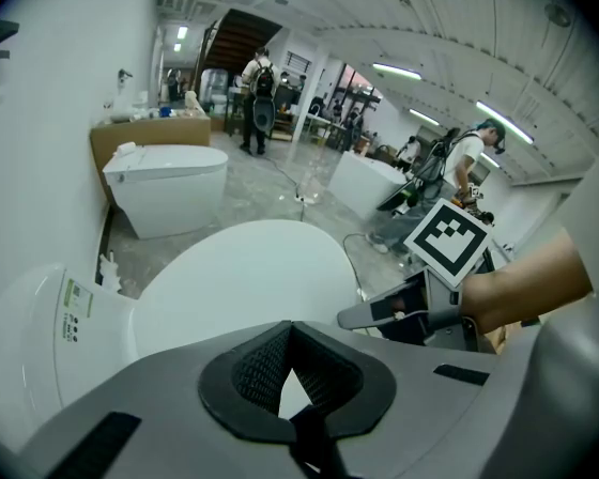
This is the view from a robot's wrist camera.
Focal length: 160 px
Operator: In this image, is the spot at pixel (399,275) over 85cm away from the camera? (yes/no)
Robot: Yes
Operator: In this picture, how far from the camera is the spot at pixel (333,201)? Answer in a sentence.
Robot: The image puts the spot at pixel (333,201) at a depth of 196cm.
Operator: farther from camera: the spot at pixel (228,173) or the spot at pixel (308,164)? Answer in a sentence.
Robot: Between the spot at pixel (228,173) and the spot at pixel (308,164), the more distant from the lens is the spot at pixel (308,164).
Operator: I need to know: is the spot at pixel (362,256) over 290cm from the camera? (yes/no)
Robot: No
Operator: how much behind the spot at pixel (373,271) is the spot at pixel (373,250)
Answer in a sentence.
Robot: The spot at pixel (373,250) is more remote from the camera than the spot at pixel (373,271) by 21cm.
